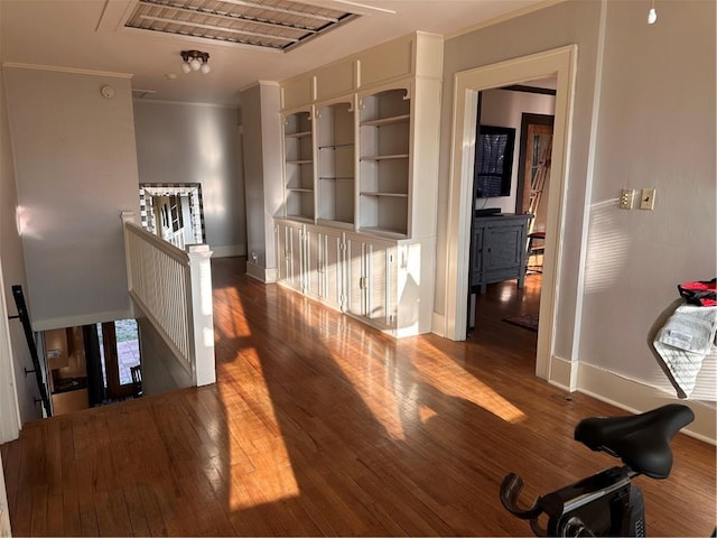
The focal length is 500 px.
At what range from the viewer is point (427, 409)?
3078mm

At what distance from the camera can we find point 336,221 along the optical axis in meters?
5.59

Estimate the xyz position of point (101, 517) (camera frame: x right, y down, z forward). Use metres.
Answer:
(-1.09, 1.06, 2.13)

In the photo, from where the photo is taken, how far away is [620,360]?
3.06 meters

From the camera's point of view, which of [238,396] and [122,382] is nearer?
[238,396]

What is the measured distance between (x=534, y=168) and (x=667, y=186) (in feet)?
13.7

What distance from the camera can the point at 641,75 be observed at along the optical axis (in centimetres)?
277

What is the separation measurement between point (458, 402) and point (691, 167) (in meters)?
1.84

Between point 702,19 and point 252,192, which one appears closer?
point 702,19

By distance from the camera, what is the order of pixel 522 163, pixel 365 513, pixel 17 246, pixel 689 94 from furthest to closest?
pixel 522 163 → pixel 17 246 → pixel 689 94 → pixel 365 513

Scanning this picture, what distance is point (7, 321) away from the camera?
285 centimetres

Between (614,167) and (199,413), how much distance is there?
2.88m

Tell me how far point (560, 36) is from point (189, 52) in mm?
3123

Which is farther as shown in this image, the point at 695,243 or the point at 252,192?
the point at 252,192

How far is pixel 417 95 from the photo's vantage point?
4.03m

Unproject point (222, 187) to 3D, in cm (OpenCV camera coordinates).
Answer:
(-231, -138, 849)

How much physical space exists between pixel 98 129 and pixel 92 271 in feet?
5.10

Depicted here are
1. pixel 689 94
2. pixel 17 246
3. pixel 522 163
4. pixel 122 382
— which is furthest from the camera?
pixel 122 382

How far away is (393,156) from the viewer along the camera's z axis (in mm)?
4410

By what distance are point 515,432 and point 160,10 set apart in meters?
3.62

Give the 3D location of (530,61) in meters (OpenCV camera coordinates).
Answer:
(1.14, -1.38, 3.32)

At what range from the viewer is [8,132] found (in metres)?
4.88

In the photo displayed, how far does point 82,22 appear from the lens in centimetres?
363
